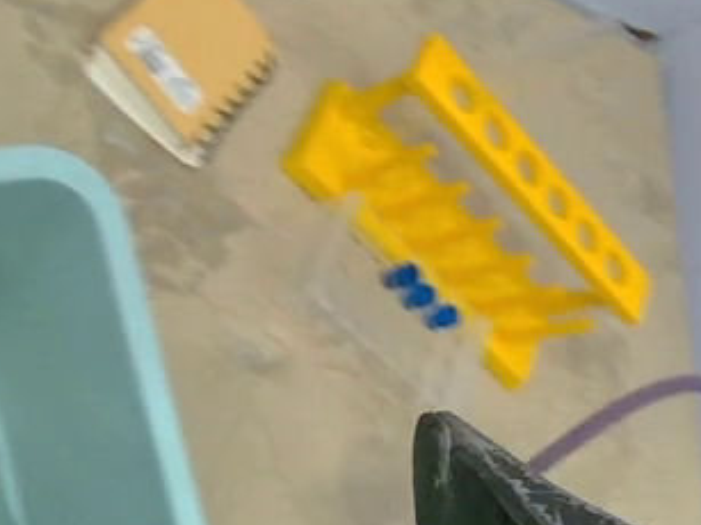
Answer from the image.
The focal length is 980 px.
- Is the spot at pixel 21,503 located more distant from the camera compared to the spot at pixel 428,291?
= no
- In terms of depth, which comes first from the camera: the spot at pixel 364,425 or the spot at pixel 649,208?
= spot at pixel 364,425
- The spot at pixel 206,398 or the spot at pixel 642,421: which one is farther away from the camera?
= spot at pixel 642,421
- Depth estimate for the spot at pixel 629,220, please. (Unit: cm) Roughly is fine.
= 85
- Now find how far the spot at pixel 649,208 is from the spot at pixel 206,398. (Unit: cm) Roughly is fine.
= 51
